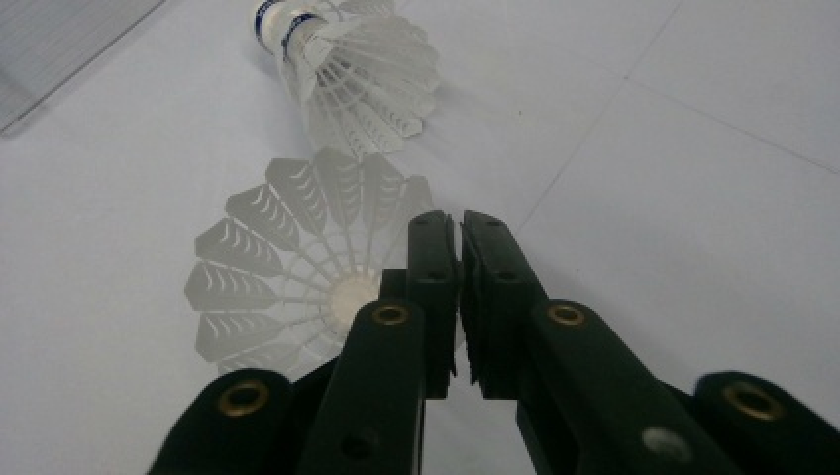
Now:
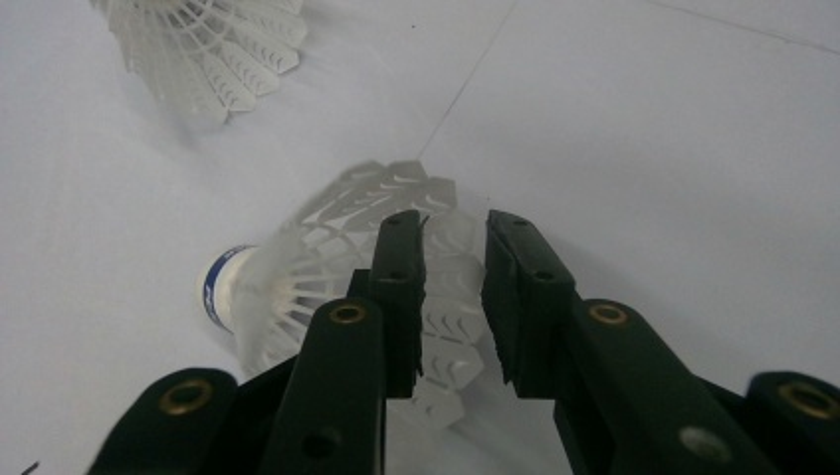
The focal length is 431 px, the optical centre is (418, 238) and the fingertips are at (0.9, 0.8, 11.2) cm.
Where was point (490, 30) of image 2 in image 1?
[584, 126]
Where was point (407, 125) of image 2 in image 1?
[510, 199]
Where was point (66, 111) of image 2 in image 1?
[216, 142]
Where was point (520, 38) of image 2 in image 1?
[609, 136]
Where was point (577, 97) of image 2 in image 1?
[653, 194]
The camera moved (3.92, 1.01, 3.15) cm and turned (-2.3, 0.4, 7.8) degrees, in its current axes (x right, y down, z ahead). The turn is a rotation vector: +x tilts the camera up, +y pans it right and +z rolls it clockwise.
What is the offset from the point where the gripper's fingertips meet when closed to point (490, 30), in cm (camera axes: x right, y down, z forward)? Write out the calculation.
Same point in image 1: (584, 126)
Lens distortion: small
Corrected for the turn = (584, 126) rotated by (2.3, -0.4, -7.8) degrees = (565, 86)
Shift in x = 565 - 490 = 75 px
Pixels from centre = 565 - 418 = 147 px
Depth = (focal length * move right - pixels from centre * move ahead) / shift = (431 * 3.92 - 147 * 3.15) / 75 = (1689.52 - 463.05) / 75 = 1226.47 / 75 = 16.4 cm
Right of the camera = (x - centre x) * depth / focal length = (490 - 418) * 16.4 / 431 = 2.7 cm
Down from the camera = (y - centre y) * depth / focal length = (30 - 238) * 16.4 / 431 = -7.9 cm
Offset = (right, down, depth) - fingertips = (2.7, -7.9, 16.4) - (0.9, 0.8, 11.2) = (1.8, -8.7, 5.2) cm
Between the fingers? no
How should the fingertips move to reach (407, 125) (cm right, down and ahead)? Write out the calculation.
Same point in image 1: (510, 199)
Lens distortion: small
Corrected for the turn = (510, 199) rotated by (2.3, -0.4, -7.8) degrees = (500, 170)
Shift in x = 500 - 407 = 93 px
Pixels from centre = 500 - 418 = 82 px
Depth = (focal length * move right - pixels from centre * move ahead) / shift = (431 * 3.92 - 82 * 3.15) / 93 = (1689.52 - 258.3) / 93 = 1431.22 / 93 = 15.4 cm
Right of the camera = (x - centre x) * depth / focal length = (407 - 418) * 15.4 / 431 = -0.4 cm
Down from the camera = (y - centre y) * depth / focal length = (125 - 238) * 15.4 / 431 = -4.0 cm
Offset = (right, down, depth) - fingertips = (-0.4, -4.0, 15.4) - (0.9, 0.8, 11.2) = (-1.3, -4.8, 4.2) cm
Between the fingers? no
